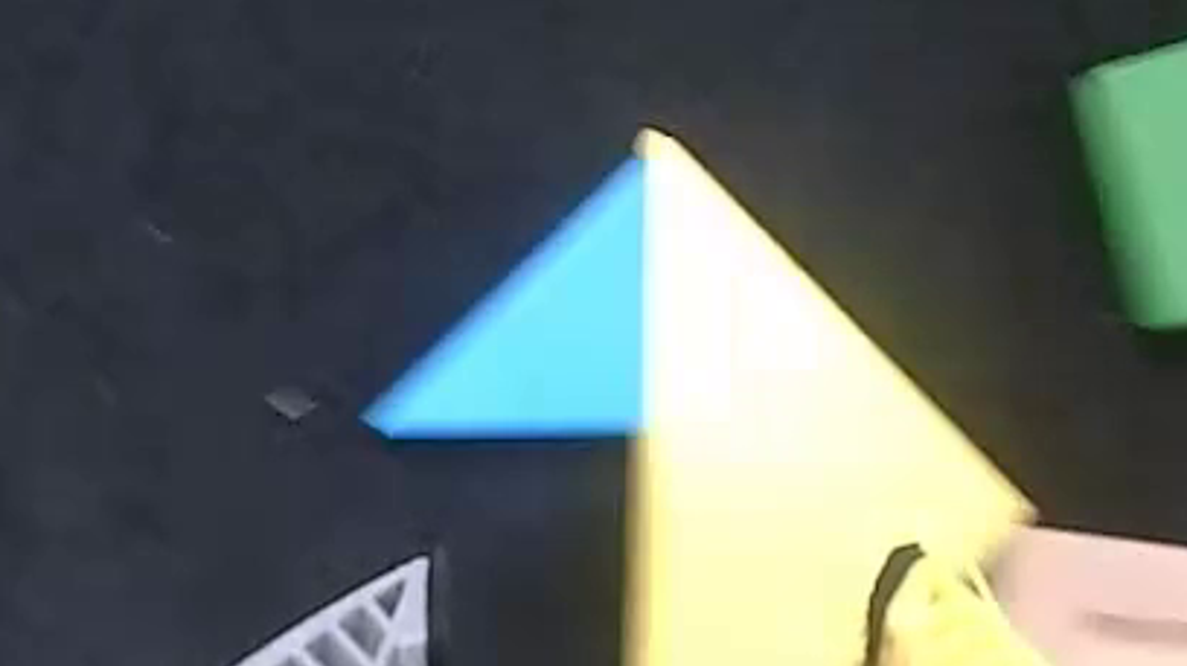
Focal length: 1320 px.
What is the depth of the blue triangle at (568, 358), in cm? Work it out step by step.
Real span ≈ 2.5 cm
Edge pixels: (498, 285), (635, 428)
Span in the image = sqrt((635 - 498)^2 + (428 - 285)^2) = 198 px
Distance = focal length * real span / span in the image = 1320 * 2.5 / 198 = 16.7 cm
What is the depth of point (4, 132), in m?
0.16
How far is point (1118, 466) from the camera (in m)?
0.17
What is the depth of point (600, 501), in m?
0.17
